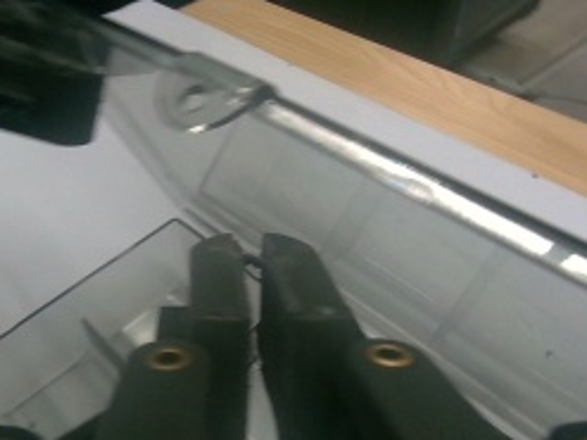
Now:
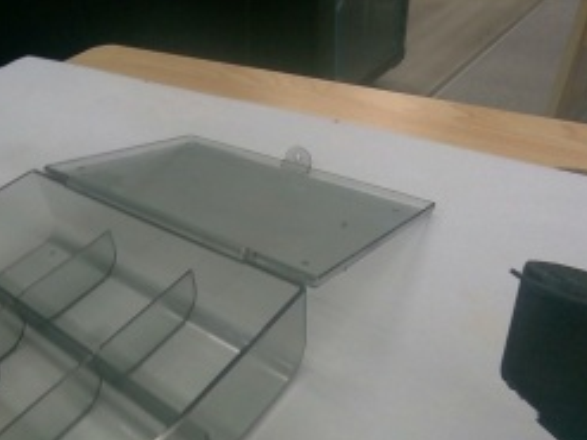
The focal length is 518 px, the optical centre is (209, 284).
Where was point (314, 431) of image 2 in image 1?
out of view
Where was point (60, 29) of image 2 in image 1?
out of view
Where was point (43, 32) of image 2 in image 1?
out of view
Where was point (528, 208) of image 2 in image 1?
out of view
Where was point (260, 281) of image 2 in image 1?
out of view
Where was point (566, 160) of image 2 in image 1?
out of view
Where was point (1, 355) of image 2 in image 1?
out of view
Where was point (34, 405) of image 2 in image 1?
out of view
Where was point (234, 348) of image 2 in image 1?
out of view
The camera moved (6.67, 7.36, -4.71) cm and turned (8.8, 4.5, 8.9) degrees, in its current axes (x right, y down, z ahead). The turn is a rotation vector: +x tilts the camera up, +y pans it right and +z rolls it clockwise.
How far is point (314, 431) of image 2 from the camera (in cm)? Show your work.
In image 1: out of view, so can't triangulate
Depth: about 19.6 cm
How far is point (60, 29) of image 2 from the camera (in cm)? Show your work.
In image 1: out of view, so can't triangulate
Depth: about 93.7 cm
